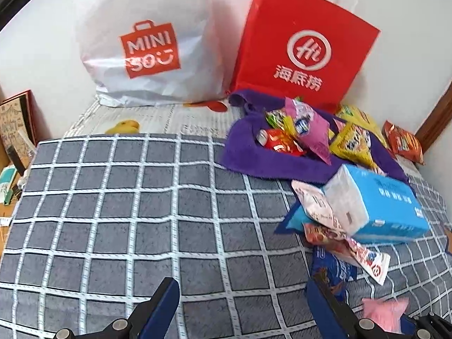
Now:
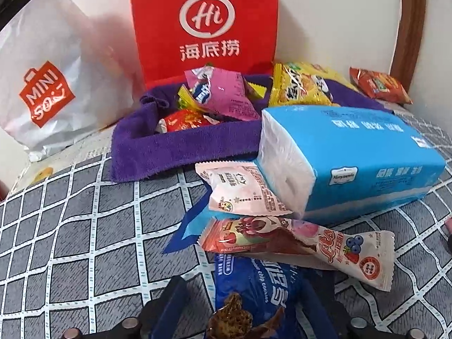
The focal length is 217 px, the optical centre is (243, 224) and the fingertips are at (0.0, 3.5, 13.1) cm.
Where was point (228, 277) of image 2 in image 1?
[322, 259]
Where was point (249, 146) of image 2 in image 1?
[323, 180]
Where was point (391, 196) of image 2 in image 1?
[392, 237]
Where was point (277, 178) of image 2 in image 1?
[339, 208]
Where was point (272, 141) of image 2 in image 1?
[344, 187]
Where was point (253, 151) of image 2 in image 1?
[323, 183]
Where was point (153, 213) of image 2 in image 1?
[263, 204]
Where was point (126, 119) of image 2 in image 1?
[244, 122]
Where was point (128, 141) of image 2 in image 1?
[255, 146]
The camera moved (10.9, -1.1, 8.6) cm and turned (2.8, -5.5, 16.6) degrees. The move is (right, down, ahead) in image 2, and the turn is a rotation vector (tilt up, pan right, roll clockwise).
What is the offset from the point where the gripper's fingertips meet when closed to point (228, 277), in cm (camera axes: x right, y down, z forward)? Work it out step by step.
Same point in image 1: (322, 259)
Lens distortion: small
Corrected for the turn = (322, 259) rotated by (-2.8, 5.5, -16.6) degrees = (356, 243)
Shift in x = 356 - 228 = 128 px
Pixels from centre = 356 - 243 = 113 px
Depth = (focal length · move right - pixels from centre · move ahead) / shift = (217 · 10.9 - 113 · 8.6) / 128 = (2365.3 - 971.8) / 128 = 1393.5 / 128 = 10.9 cm
Right of the camera = (x - centre x) · depth / focal length = (228 - 243) · 10.9 / 217 = -0.8 cm
Down from the camera = (y - centre y) · depth / focal length = (277 - 224) · 10.9 / 217 = 2.7 cm
From the fingertips = (right, down, depth) - fingertips = (-0.8, 2.7, 10.9) - (0.0, 3.5, 13.1) = (-0.8, -0.8, -2.2) cm
Between the fingers? maybe
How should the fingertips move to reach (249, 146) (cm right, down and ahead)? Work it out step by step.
Same point in image 1: (323, 180)
Lens distortion: too large to triangulate
Depth by eye ≈ 18.0 cm
Right of the camera ≈ 0.5 cm
Down from the camera ≈ -6.8 cm
From the fingertips = (right, down, depth) - fingertips = (0.5, -6.8, 18.0) - (0.0, 3.5, 13.1) = (0.5, -10.3, 4.9) cm
Between the fingers? no
